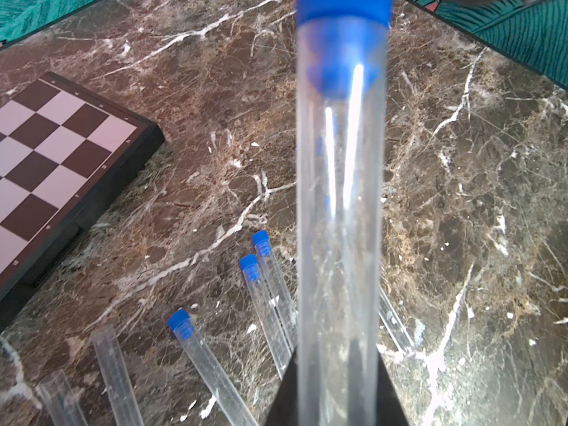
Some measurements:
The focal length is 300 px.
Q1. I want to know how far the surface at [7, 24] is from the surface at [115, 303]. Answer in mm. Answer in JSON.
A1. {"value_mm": 401}

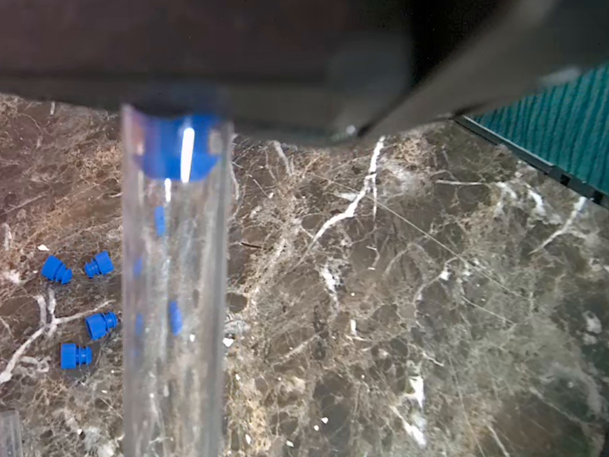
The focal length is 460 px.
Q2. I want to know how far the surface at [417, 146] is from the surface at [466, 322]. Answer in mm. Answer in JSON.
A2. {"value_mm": 167}

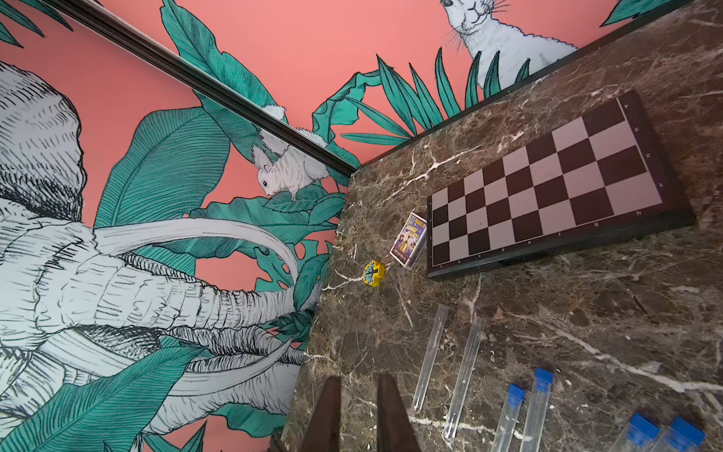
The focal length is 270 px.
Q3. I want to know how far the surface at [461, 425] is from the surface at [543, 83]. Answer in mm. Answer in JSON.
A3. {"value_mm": 464}

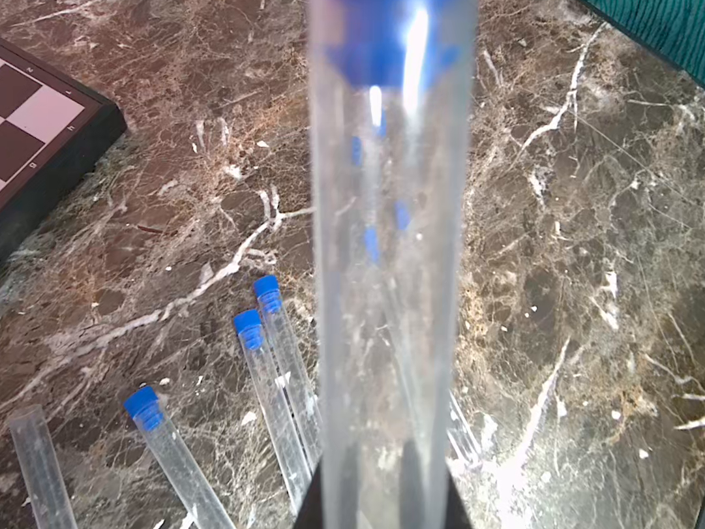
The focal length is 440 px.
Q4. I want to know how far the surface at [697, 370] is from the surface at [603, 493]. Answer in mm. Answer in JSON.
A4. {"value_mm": 119}

